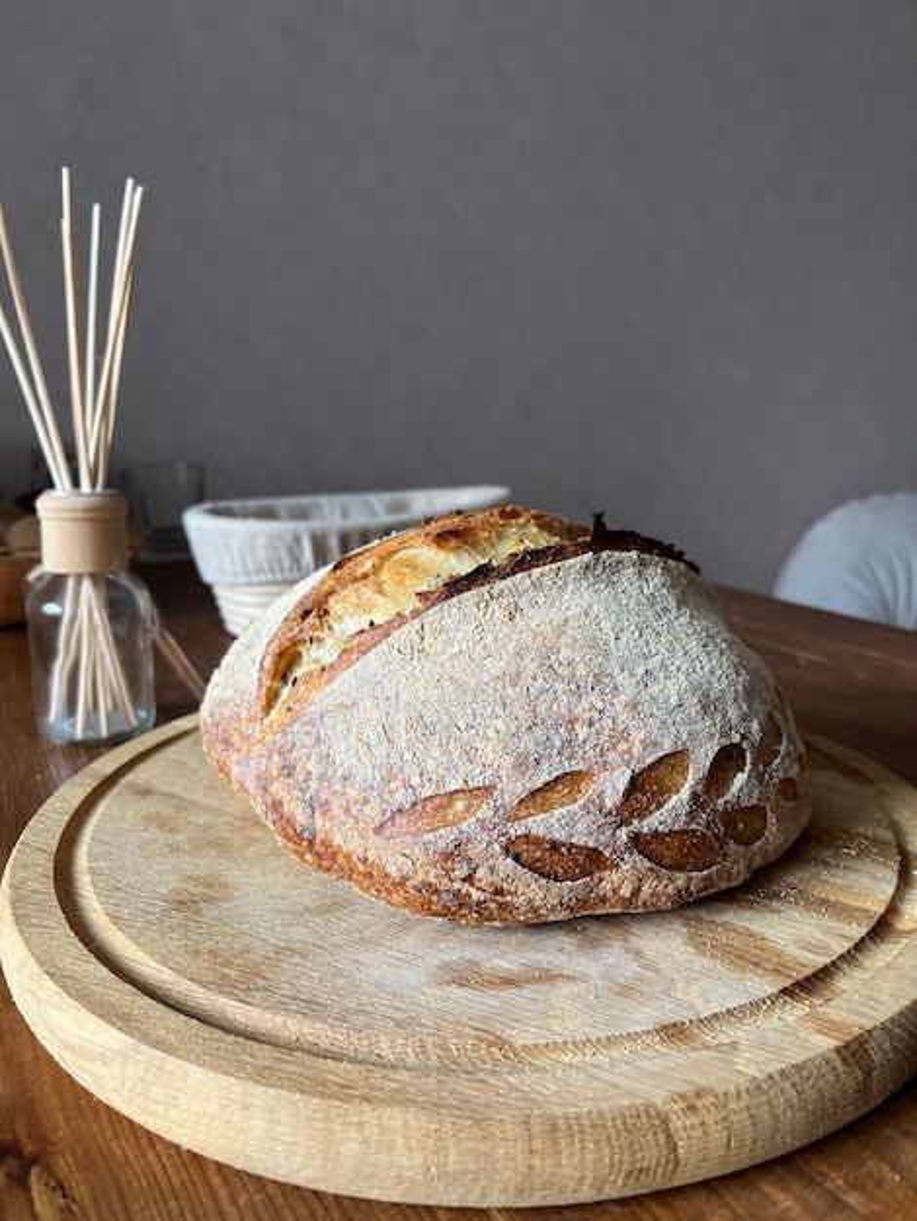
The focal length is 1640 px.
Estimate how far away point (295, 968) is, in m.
0.552
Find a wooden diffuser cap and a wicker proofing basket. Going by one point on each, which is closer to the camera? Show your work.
Wooden diffuser cap: pixel (82, 531), depth ≈ 73.7 cm
Wicker proofing basket: pixel (301, 535), depth ≈ 93.7 cm
Compare the depths: 73.7 < 93.7
Closer: wooden diffuser cap
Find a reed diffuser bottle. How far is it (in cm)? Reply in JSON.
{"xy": [88, 625], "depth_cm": 75.8}
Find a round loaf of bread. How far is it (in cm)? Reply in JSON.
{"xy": [512, 724], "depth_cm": 57.0}
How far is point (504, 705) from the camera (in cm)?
57.3
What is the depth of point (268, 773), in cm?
60.0
